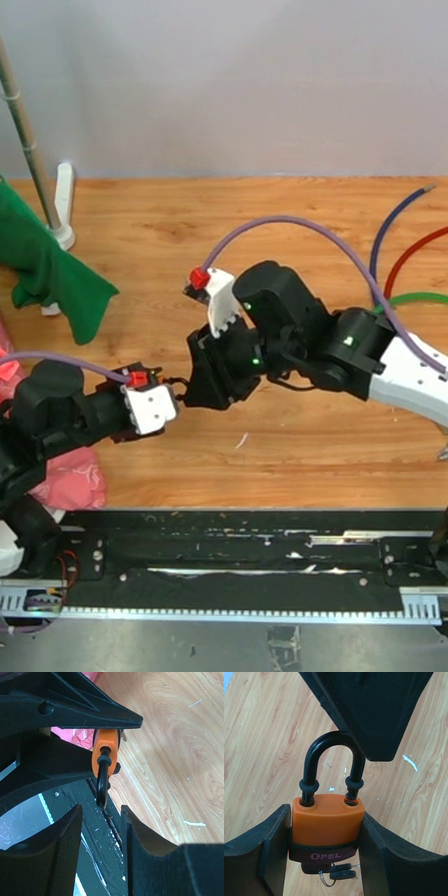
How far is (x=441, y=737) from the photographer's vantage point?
30.0 centimetres

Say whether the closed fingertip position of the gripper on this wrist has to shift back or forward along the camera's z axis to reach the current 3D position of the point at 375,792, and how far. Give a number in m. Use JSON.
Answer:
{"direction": "forward", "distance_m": 0.173}

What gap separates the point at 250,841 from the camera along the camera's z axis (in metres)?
0.082

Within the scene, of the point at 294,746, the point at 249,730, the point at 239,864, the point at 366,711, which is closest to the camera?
the point at 239,864

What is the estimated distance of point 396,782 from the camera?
0.312 m

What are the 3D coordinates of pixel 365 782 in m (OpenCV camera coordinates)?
(0.048, -0.003, 0.334)

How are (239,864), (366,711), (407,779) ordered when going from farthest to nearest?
1. (407,779)
2. (366,711)
3. (239,864)

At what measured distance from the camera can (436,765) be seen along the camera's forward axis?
294 millimetres

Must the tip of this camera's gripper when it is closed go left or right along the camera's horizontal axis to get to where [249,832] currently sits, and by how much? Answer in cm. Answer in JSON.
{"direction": "left", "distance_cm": 3.4}

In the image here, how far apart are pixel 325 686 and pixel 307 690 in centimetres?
42.9

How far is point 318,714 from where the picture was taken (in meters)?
0.417

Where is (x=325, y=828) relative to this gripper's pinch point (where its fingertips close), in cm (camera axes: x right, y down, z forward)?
(0.1, 0.5, -3.6)

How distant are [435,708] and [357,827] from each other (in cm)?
28.1

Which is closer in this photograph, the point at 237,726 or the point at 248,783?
the point at 248,783

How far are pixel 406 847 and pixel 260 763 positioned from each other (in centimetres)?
43.4

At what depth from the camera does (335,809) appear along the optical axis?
4.42 inches

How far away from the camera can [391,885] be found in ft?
0.206

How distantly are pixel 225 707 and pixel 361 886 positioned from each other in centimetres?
60.2

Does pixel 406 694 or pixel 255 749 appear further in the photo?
pixel 255 749

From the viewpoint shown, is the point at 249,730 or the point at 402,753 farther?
the point at 249,730

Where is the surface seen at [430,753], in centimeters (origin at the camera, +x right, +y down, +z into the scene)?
(13.9, -4.5, 30.1)

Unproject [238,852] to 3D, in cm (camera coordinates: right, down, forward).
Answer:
(-3.2, 2.2, 6.4)

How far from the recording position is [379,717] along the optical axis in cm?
7.5

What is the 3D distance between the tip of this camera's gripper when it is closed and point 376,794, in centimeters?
18.6

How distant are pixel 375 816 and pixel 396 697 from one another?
0.257m

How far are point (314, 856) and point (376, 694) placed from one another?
95 millimetres

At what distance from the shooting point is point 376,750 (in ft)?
0.271
